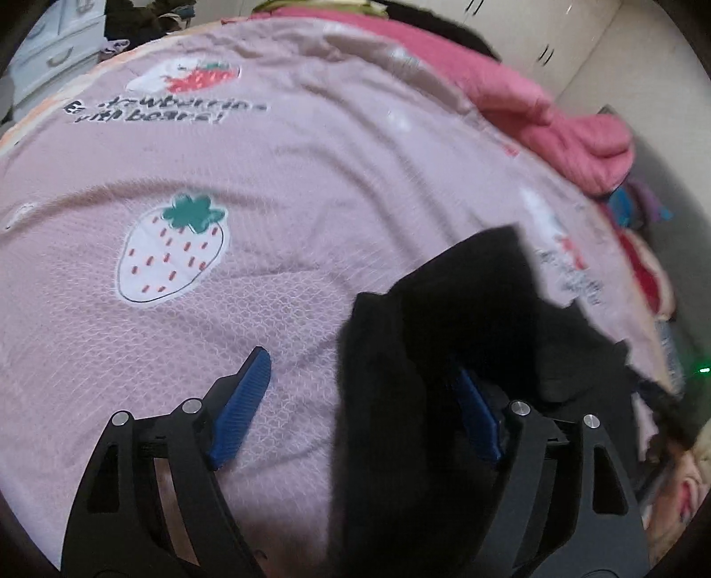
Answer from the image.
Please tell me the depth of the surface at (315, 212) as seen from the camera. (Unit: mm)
163 mm from the camera.
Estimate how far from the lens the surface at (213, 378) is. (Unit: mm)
Somewhere near 97 mm.
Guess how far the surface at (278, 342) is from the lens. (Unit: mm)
Roughly 117 mm from the viewpoint.
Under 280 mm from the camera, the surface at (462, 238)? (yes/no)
yes
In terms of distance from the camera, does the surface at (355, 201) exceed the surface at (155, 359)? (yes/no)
yes
